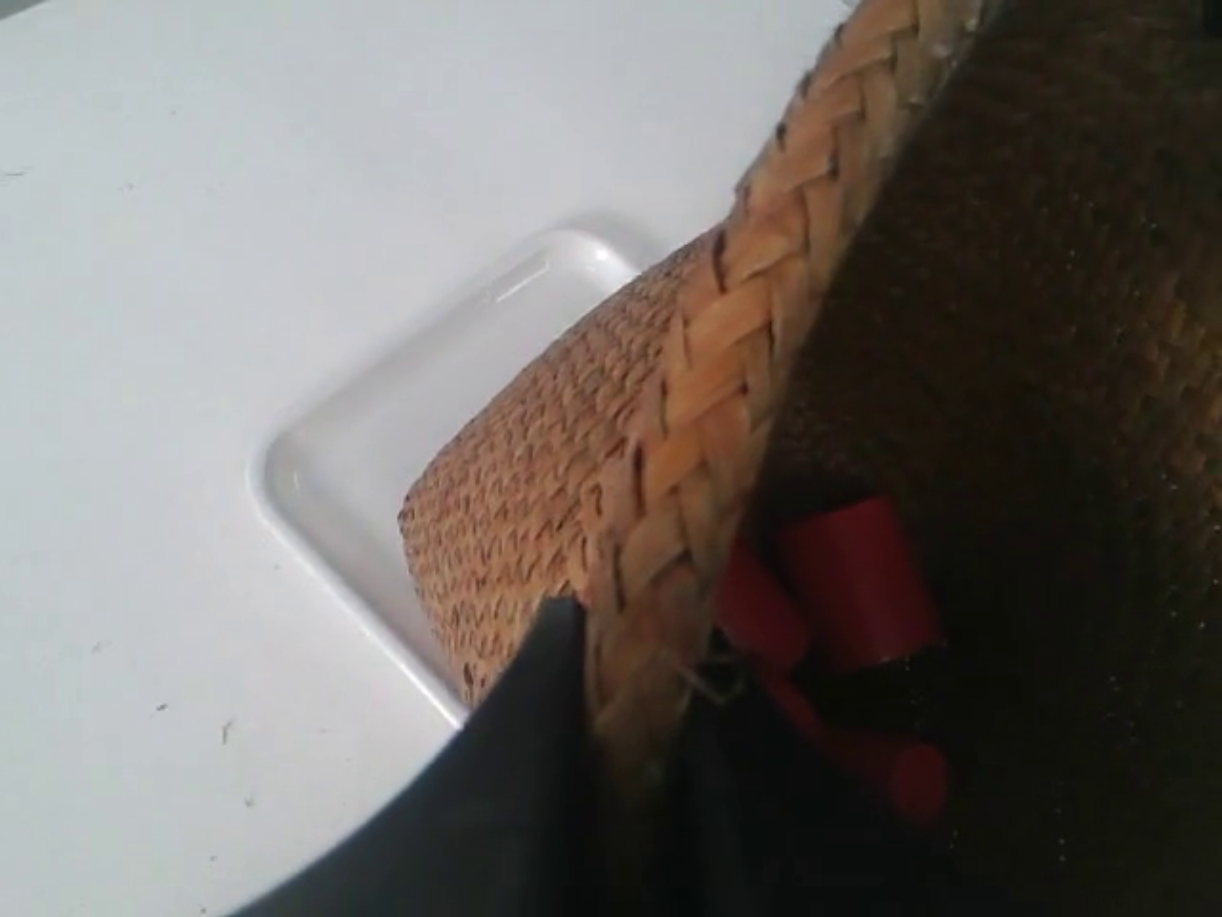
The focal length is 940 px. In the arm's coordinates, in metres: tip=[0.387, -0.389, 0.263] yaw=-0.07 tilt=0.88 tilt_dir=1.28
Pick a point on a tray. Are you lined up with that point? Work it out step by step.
Tray: at (363, 457)
Going straight down, the gripper lands at: (425, 831)
Error right in the picture ~ -0.036 m
Error up in the picture ~ 0.129 m
Picture right, in the arm's axes = (cos(yaw), sin(yaw)) = (cos(-0.07), sin(-0.07)) = (0.998, -0.070)
Picture up, in the arm's axes = (-sin(yaw), cos(yaw)) = (0.070, 0.998)
Move = error right * picture right + error up * picture up = -0.036 * (0.998, -0.070) + 0.129 * (0.070, 0.998) = (-0.027, 0.131) m
New position = tip + move = (0.387, -0.389) + (-0.027, 0.131) = (0.360, -0.258) m
Distance to move = sqrt((-0.027)**2 + 0.131**2) = 0.134 m
Lined up (within 0.02 m)? 0.134 >= 0.02, so no
